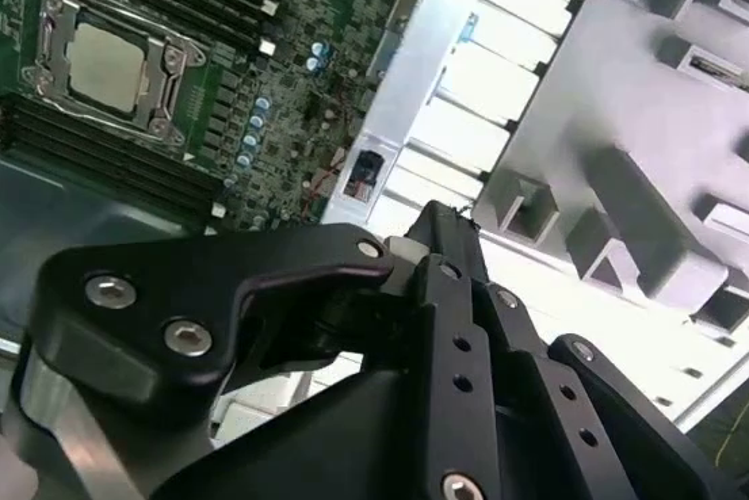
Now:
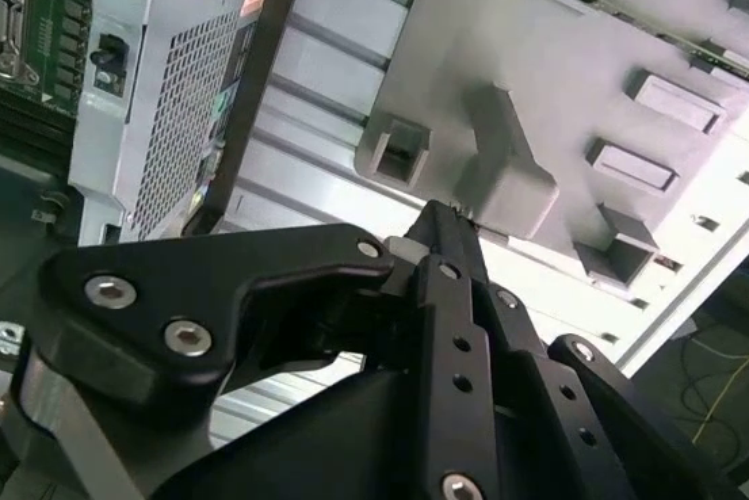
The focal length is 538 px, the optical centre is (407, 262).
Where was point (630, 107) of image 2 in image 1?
[743, 168]
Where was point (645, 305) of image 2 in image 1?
[732, 344]
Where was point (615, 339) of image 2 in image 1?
[699, 374]
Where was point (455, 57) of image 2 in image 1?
[581, 122]
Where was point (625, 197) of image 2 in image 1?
[728, 248]
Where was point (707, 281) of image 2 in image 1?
out of view
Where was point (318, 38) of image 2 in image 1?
[451, 103]
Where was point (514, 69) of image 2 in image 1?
[635, 133]
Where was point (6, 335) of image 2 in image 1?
hidden
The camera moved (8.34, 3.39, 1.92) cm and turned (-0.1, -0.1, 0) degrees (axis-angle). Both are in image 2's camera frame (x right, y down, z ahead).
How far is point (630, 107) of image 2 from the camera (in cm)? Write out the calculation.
In image 1: (743, 168)
Lens distortion: small
With the camera's turn undone = (743, 168) rotated by (0.1, 0.1, 0) degrees = (744, 167)
Parallax in x = 744 - 630 = 114 px
Pixels from centre = 744 - 407 = 337 px
Depth = (focal length * move right - pixels from centre * move ahead) / parallax = (538 * 8.34 - 337 * 1.92) / 114 = (4486.92 - 647.04) / 114 = 3839.88 / 114 = 33.7 cm
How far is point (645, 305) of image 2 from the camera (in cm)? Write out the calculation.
In image 1: (732, 344)
Lens distortion: small
With the camera's turn undone = (732, 344) rotated by (0.1, 0.1, 0) degrees = (733, 343)
Parallax in x = 733 - 645 = 88 px
Pixels from centre = 733 - 407 = 326 px
Depth = (focal length * move right - pixels from centre * move ahead) / parallax = (538 * 8.34 - 326 * 1.92) / 88 = (4486.92 - 625.92) / 88 = 3861 / 88 = 43.9 cm
